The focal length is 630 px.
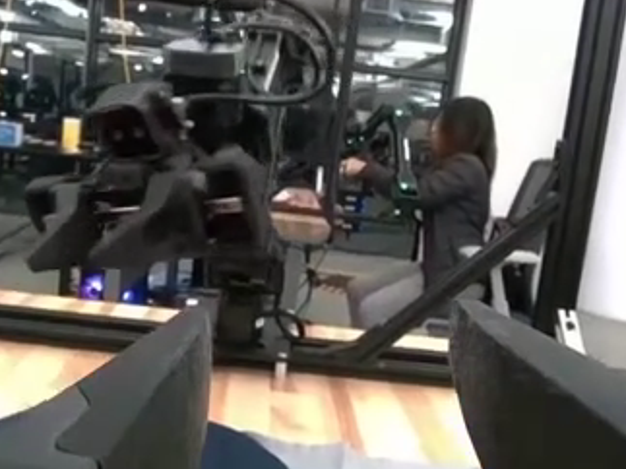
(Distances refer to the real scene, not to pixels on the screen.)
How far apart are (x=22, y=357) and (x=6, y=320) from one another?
8.2cm

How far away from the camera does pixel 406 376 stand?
2.434ft

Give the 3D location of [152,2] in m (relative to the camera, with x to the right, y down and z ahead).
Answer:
(-1.073, -1.543, 4.075)

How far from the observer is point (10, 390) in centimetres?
57.9

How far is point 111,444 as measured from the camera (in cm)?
6.0

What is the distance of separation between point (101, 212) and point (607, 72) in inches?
22.27

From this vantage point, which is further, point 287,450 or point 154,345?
point 287,450

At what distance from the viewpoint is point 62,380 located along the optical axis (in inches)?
24.37

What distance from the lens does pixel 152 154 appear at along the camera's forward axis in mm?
438

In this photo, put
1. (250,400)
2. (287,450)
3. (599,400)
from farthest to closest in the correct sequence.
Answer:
(250,400), (287,450), (599,400)

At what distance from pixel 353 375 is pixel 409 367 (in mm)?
70

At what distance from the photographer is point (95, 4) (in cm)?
403.1

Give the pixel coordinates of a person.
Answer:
(431, 225)

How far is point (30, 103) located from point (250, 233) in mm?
4173

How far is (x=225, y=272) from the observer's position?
0.698 metres

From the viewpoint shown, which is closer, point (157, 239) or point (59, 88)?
point (157, 239)

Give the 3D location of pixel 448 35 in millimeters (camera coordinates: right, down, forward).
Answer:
(966, -1426, 4539)

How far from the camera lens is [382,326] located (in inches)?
29.43
